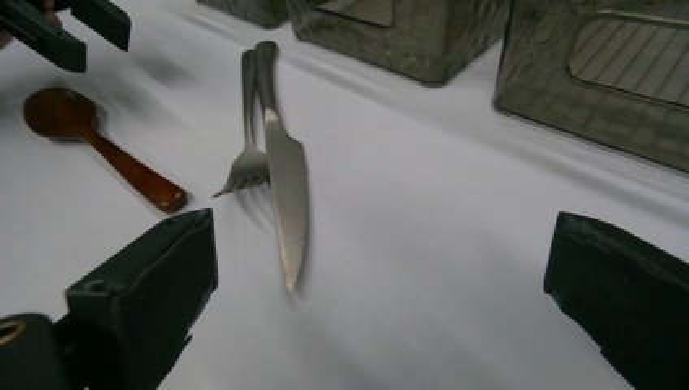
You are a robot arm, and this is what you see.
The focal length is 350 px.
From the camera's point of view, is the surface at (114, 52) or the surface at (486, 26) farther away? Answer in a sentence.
The surface at (114, 52) sits farther back.
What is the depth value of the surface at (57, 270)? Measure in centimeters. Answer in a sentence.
I'd estimate 17.2 centimetres.
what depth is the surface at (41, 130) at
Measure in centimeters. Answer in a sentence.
It's about 24.0 centimetres away.
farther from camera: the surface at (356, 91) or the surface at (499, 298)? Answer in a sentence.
That's the surface at (356, 91).
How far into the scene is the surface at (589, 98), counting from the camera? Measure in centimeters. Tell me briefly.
Estimated at 16.7 centimetres.
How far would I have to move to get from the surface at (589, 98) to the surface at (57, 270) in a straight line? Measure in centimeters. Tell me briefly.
27.1 centimetres or so.
